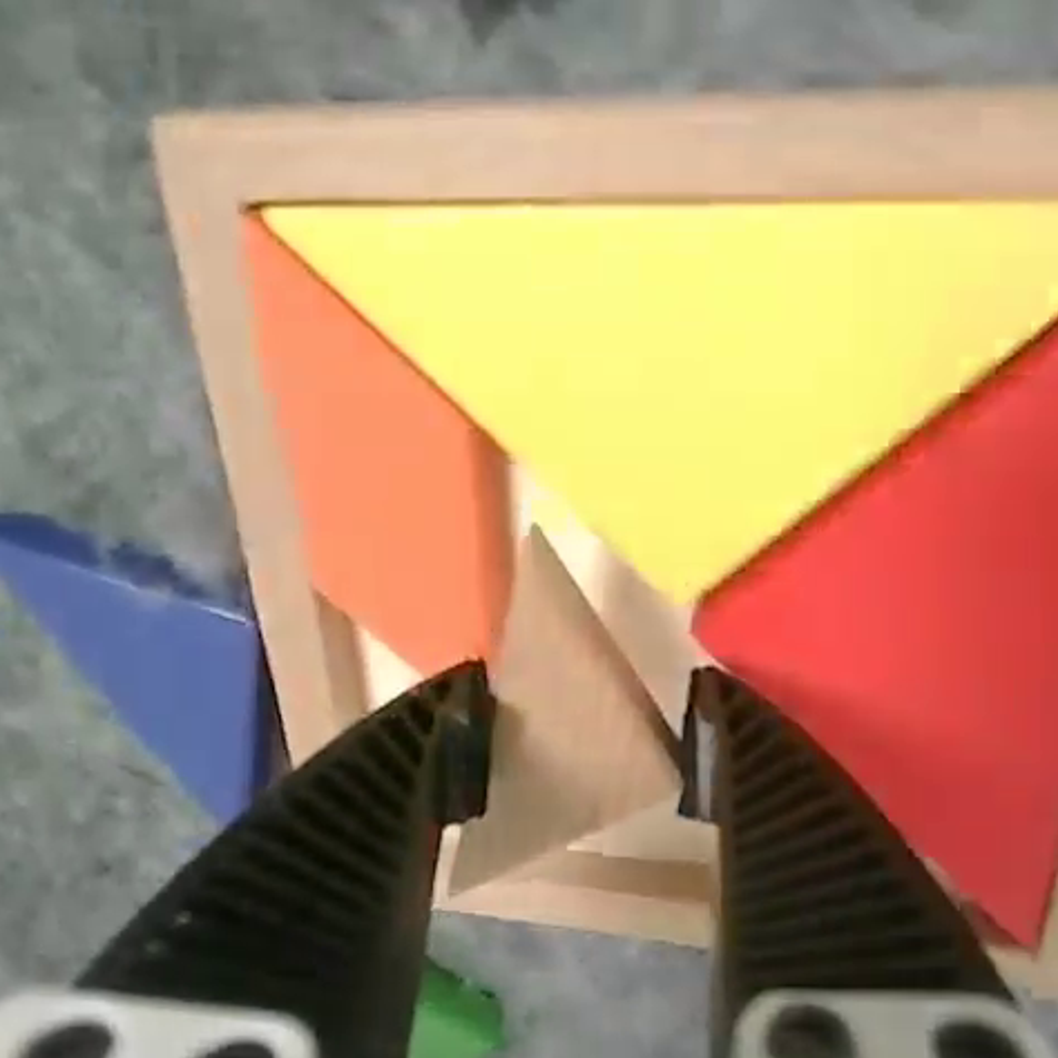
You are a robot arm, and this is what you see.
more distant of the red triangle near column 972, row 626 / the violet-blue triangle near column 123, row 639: violet-blue triangle
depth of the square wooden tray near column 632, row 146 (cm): 11
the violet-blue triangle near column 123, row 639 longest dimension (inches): 2
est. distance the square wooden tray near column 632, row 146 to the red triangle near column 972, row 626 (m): 0.07
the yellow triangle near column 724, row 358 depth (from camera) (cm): 12
